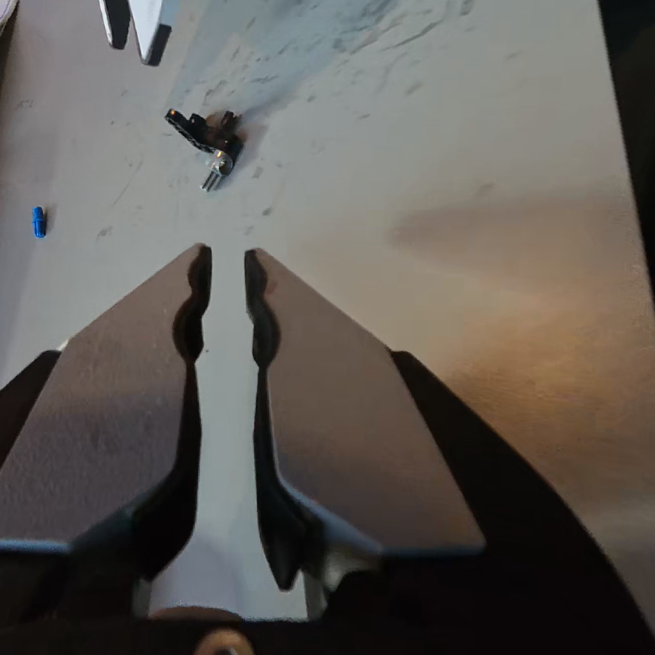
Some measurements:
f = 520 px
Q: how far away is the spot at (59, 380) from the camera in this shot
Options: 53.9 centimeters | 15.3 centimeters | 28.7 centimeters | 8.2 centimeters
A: 8.2 centimeters
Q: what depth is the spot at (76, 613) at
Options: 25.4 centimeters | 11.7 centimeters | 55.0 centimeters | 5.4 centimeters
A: 5.4 centimeters
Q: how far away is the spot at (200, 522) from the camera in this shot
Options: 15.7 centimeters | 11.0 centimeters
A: 15.7 centimeters
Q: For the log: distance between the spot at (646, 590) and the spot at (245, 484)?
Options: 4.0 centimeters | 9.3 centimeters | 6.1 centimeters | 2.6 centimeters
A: 9.3 centimeters
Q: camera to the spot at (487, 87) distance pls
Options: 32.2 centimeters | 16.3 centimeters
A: 16.3 centimeters
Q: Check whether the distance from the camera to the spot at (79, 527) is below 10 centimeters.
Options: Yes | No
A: Yes
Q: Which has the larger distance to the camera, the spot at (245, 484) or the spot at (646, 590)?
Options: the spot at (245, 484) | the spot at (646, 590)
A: the spot at (245, 484)
